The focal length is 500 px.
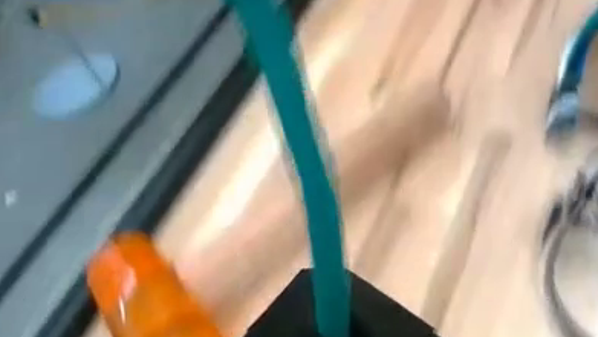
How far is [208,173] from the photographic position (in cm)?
36.3

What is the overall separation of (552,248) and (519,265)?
19 millimetres

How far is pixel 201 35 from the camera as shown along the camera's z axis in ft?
6.717

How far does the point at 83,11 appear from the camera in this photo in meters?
2.517

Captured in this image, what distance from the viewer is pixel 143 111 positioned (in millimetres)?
1814

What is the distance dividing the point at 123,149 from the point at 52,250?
16.59 inches

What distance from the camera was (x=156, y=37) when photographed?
7.034 ft

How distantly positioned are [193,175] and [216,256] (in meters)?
0.110

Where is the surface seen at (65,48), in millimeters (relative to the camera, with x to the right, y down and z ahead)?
(-1099, -561, 2309)

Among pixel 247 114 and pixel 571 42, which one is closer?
pixel 571 42

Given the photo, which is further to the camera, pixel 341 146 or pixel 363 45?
pixel 363 45

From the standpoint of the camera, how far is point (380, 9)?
17.34 inches

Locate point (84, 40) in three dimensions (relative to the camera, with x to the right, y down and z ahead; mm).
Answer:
(-1000, -593, 2305)

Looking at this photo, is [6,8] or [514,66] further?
[6,8]

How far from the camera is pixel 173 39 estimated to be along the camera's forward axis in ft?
6.872

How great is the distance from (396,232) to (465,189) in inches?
1.95

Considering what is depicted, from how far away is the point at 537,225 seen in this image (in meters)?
0.274
